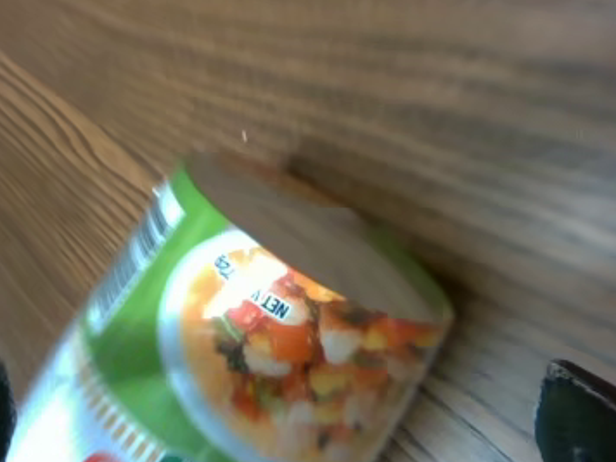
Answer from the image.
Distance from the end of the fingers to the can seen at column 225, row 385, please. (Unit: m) It measures 0.013 m.
